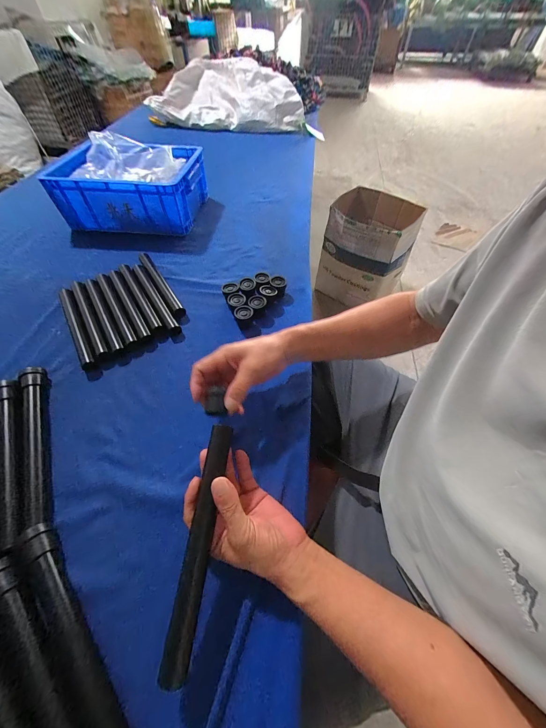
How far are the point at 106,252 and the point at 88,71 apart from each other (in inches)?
85.95

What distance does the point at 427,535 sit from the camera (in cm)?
28.7

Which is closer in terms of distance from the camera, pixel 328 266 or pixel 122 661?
pixel 122 661

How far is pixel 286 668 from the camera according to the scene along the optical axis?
0.267 meters

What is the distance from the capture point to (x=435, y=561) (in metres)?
0.276

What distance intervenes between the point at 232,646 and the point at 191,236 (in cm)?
77.1

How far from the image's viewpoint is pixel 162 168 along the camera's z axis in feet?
2.174

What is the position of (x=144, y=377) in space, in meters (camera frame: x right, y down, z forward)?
(-0.215, 0.023, 0.443)

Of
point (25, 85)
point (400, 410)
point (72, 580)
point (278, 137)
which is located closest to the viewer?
point (72, 580)

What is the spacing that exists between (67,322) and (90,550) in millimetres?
384

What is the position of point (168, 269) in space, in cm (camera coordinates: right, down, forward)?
(-23.8, -21.6, 60.2)

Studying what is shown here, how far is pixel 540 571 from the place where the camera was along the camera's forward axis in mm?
163

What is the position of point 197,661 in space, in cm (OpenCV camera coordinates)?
(-7.4, 29.4, 26.0)

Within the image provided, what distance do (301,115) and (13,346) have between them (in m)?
1.422

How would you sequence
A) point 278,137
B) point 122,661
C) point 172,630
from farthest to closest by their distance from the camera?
point 278,137 > point 122,661 > point 172,630

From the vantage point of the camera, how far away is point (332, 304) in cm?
158.7

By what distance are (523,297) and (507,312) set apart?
1.6cm

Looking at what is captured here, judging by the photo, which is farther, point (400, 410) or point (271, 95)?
point (271, 95)

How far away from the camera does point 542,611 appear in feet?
0.515

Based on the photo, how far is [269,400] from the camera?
423mm

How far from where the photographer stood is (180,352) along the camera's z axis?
0.482 meters

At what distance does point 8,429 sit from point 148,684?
365 millimetres
